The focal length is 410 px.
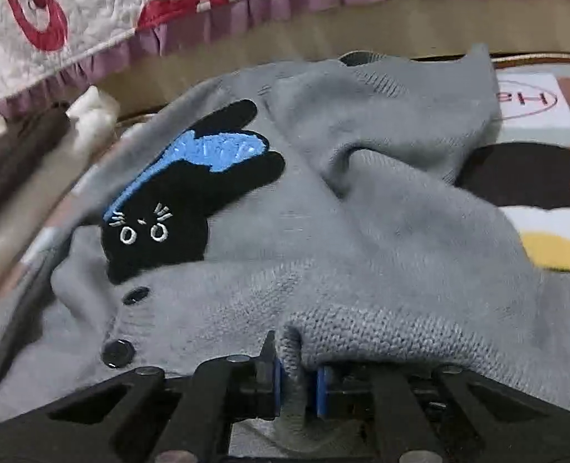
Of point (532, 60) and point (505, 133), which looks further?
point (532, 60)

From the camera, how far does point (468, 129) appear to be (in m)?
0.313

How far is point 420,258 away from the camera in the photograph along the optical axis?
0.234 m

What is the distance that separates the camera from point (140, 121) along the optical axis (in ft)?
2.147

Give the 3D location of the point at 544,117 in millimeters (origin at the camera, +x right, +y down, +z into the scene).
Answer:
(240, -109, 319)

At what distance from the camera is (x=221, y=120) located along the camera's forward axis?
36.3cm

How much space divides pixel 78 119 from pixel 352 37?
43.2 centimetres

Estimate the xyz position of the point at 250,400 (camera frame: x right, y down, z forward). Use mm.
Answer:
(-8, 39, 90)

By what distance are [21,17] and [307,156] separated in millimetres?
682

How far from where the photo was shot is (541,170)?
0.276 metres

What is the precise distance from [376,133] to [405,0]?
0.763 feet

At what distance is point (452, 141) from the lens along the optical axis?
310 mm

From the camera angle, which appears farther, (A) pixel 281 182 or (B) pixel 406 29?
(B) pixel 406 29

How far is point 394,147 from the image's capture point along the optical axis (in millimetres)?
310

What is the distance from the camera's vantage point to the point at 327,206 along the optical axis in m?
0.274

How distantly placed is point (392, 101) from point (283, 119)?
0.357 feet

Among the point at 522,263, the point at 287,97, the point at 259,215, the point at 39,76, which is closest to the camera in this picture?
the point at 522,263

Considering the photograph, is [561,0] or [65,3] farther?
[65,3]

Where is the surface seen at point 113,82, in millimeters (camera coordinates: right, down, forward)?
(-298, -261, 642)

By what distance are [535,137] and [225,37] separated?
0.421 meters

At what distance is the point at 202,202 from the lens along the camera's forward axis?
31.3 centimetres

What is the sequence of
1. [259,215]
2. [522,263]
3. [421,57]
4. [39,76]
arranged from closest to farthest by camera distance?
[522,263]
[259,215]
[421,57]
[39,76]

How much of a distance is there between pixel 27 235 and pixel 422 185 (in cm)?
50.5
